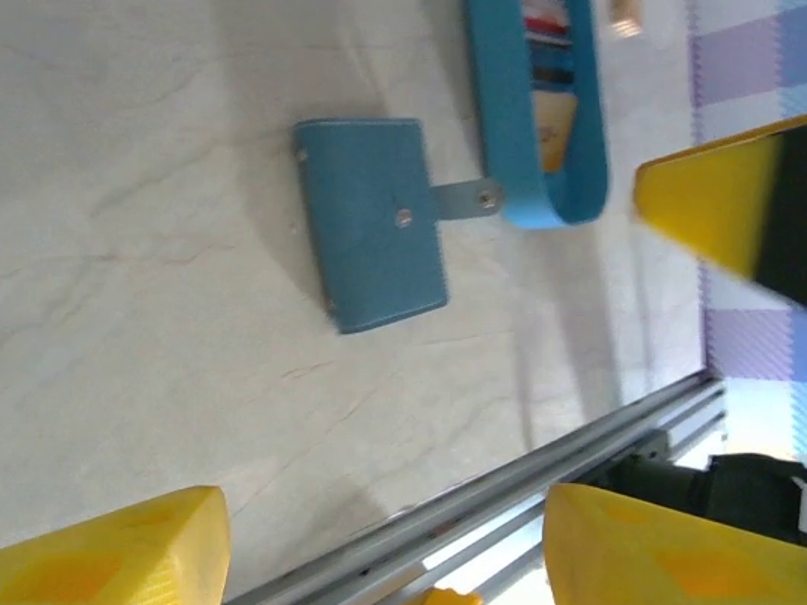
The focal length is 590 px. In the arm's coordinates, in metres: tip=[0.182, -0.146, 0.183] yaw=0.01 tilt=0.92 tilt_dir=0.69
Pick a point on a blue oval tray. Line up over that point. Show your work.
Blue oval tray: pixel (491, 20)
Going straight down, the gripper lands at: (46, 416)
Error right in the image ≈ 0.234 m
Error up in the image ≈ 0.223 m
Image right, in the arm's axes = (cos(yaw), sin(yaw)) = (cos(0.01), sin(0.01)) = (1.000, 0.010)
Image up, in the arm's axes = (-sin(yaw), cos(yaw)) = (-0.010, 1.000)
Move = error right * image right + error up * image up = 0.234 * (1.000, 0.010) + 0.223 * (-0.010, 1.000) = (0.232, 0.225) m
Goal = tip + move = (0.182, -0.146) + (0.232, 0.225) = (0.414, 0.079) m
Distance to move = sqrt(0.232^2 + 0.225^2) = 0.323 m
Lined up already (within 0.02 m)? 0.323 >= 0.02, so no
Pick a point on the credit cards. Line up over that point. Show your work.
Credit cards: pixel (551, 68)
Going straight down, the gripper lands at: (46, 416)
Error right in the image ≈ 0.303 m
Error up in the image ≈ 0.213 m
Image right, in the arm's axes = (cos(yaw), sin(yaw)) = (cos(0.01), sin(0.01)) = (1.000, 0.010)
Image up, in the arm's axes = (-sin(yaw), cos(yaw)) = (-0.010, 1.000)
Move = error right * image right + error up * image up = 0.303 * (1.000, 0.010) + 0.213 * (-0.010, 1.000) = (0.301, 0.216) m
Goal = tip + move = (0.182, -0.146) + (0.301, 0.216) = (0.483, 0.070) m
Distance to move = sqrt(0.301^2 + 0.216^2) = 0.370 m
Lined up already (within 0.02 m)? 0.370 >= 0.02, so no
